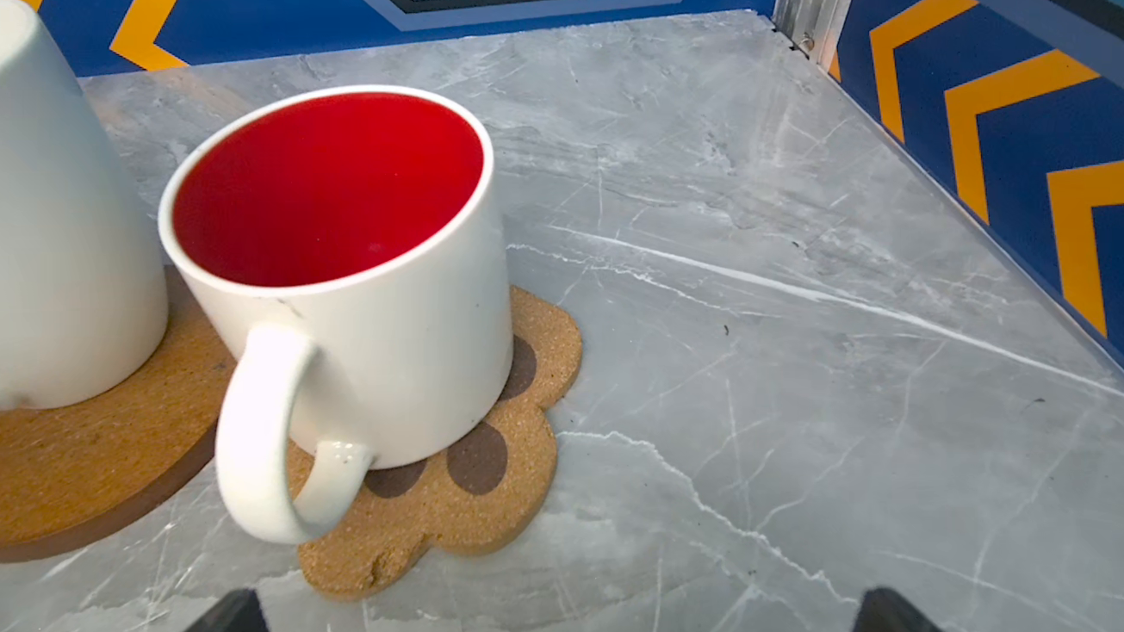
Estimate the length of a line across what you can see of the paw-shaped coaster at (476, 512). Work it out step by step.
True size ≈ 10.7 cm
Edges: (363, 597), (580, 333)
Apparent size = √((580 − 363)² + (597 − 333)²) = 342 px
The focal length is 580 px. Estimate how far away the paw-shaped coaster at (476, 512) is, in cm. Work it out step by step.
Distance from the camera = focal length × true size / apparent size = 580 × 10.7 / 342 = 18.1 cm
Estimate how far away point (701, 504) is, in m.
0.185
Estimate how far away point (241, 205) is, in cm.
17.0
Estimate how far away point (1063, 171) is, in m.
0.296
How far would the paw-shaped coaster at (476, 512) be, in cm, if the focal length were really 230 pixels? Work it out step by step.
Distance from the camera = focal length × true size / apparent size = 230 × 10.7 / 342 = 7.2 cm
